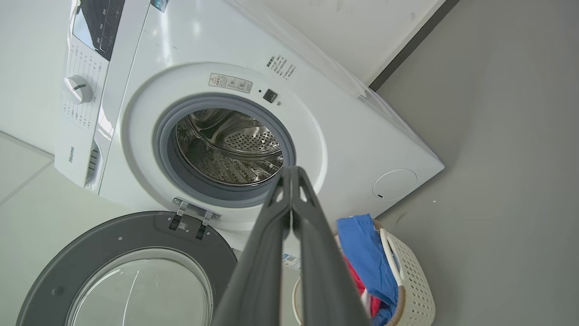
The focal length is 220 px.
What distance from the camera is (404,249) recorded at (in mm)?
494

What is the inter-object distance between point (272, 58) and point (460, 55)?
2.234 feet

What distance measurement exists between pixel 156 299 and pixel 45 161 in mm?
1260

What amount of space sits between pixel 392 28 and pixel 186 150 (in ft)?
2.968

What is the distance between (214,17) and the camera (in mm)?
358

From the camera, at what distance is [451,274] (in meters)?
0.461

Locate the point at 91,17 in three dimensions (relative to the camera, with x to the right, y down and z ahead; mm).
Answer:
(-337, -248, 368)

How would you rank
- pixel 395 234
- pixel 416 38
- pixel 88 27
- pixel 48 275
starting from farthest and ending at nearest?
pixel 416 38, pixel 395 234, pixel 48 275, pixel 88 27

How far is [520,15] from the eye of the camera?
0.573 metres

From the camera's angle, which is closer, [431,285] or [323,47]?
[431,285]

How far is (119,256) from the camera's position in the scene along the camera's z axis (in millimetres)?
515

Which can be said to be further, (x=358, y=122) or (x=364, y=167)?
(x=364, y=167)

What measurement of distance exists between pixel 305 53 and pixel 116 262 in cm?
62.3

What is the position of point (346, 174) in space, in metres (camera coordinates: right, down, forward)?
(0.147, 0.035, 0.556)

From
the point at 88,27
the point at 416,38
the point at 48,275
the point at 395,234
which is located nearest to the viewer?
the point at 88,27

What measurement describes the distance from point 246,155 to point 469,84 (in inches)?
31.53

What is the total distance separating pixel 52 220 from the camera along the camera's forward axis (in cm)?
101.4

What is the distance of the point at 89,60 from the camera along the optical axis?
16.06 inches

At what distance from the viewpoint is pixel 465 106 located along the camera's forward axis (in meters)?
0.611

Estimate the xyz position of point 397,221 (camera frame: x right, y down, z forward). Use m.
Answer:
(0.316, 0.174, 0.634)

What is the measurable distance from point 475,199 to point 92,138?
34.75 inches

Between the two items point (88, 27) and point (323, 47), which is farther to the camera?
point (323, 47)

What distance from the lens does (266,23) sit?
396mm
